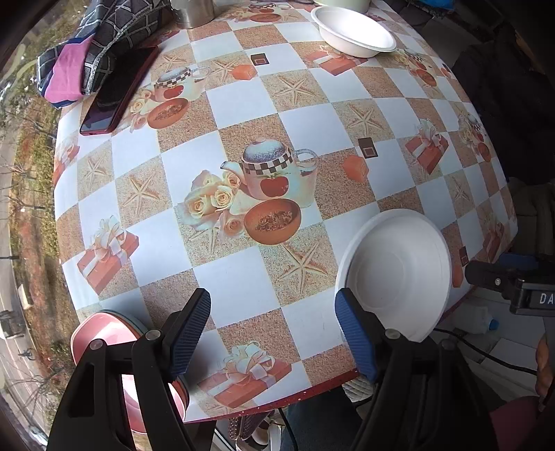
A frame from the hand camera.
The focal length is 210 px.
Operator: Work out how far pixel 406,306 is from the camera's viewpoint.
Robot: 0.182 m
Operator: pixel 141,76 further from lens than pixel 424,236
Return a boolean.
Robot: True
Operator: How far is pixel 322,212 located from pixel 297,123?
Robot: 0.098 m
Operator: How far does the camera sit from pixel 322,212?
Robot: 0.197 m
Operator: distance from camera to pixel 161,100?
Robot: 0.191 m
